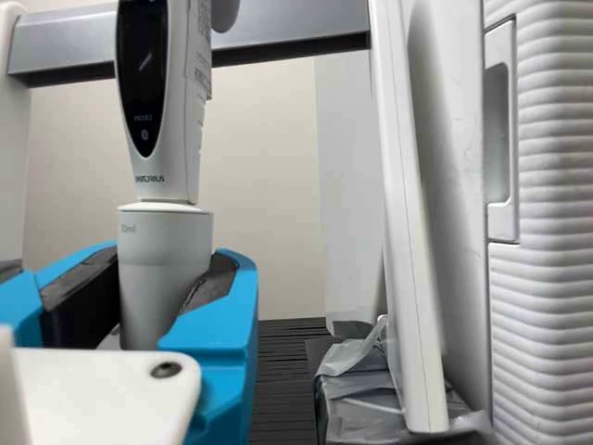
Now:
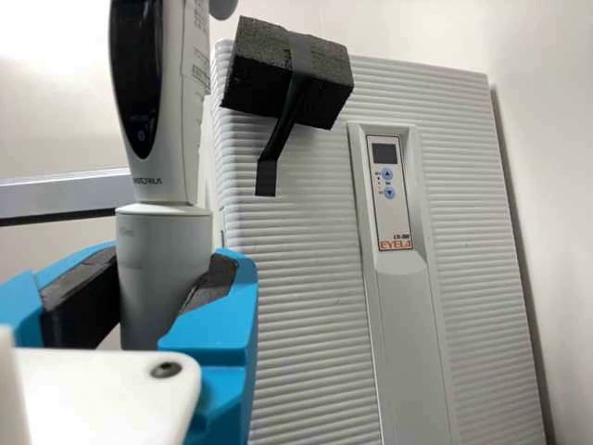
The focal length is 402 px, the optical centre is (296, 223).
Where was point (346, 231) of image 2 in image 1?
out of view
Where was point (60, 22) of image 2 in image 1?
out of view
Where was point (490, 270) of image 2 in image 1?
out of view
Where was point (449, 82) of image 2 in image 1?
out of view
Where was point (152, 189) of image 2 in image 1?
moved
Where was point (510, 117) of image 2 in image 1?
out of view
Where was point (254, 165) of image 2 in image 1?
out of view
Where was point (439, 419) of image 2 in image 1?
out of view
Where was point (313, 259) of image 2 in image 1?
out of view
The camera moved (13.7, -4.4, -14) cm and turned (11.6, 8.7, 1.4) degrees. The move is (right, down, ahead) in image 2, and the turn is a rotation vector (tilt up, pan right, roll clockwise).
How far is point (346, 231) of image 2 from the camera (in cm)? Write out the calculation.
In image 1: out of view, so can't triangulate
Depth by eye ≈ 36.4 cm
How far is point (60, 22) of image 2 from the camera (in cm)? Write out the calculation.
In image 1: out of view, so can't triangulate
Depth by eye ≈ 84.2 cm
